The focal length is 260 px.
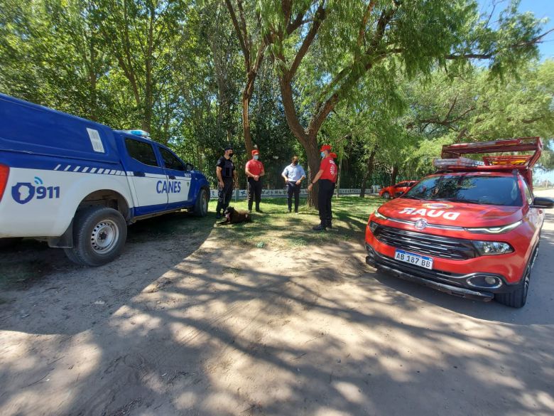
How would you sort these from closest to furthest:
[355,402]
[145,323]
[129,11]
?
[355,402], [145,323], [129,11]

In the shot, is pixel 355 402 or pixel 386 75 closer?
pixel 355 402

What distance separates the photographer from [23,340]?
2.30 metres

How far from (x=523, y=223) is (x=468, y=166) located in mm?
2030

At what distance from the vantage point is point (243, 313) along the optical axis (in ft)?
9.30

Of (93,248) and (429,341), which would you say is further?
(93,248)

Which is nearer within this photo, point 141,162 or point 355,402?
point 355,402

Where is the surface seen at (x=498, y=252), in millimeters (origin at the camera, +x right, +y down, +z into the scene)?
(2347, 475, 2797)

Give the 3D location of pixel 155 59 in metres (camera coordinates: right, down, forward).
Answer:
(-5.77, -7.03, 12.49)

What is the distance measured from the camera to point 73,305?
112 inches

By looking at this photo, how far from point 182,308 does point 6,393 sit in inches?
53.5

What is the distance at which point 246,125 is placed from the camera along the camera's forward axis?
9.66 metres

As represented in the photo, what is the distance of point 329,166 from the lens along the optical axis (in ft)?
19.4

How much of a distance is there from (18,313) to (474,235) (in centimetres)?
485

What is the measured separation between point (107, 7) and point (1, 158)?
35.4ft

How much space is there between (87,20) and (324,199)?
1191cm

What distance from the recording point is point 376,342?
7.98 feet

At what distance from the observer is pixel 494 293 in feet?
9.07

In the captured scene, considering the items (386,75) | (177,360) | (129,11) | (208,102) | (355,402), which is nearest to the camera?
(355,402)

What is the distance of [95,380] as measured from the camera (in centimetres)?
192

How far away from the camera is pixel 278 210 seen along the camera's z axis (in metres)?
9.08

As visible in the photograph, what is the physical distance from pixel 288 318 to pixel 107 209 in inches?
120

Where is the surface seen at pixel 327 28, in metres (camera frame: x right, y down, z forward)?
(1.13, -4.07, 5.97)
